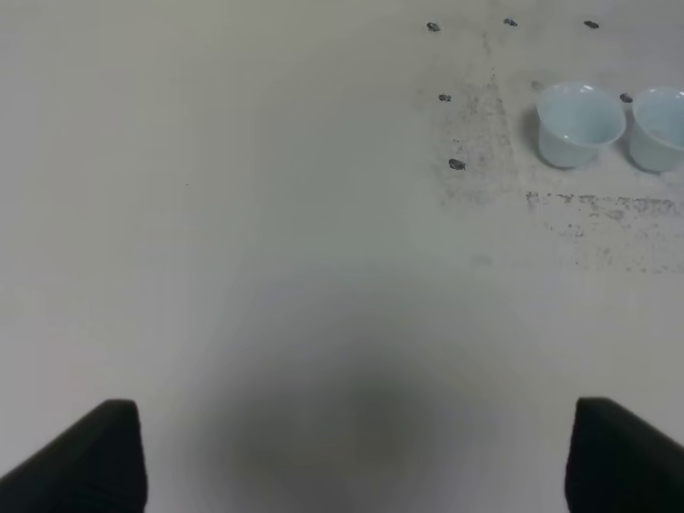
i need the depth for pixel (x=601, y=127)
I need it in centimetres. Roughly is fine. Depth: 47 cm.
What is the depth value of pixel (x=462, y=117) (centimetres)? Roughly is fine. I'd say 50 cm.
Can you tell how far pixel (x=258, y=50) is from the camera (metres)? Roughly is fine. Roughly 0.52 m from the viewpoint.
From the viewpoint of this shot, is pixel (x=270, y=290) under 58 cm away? yep
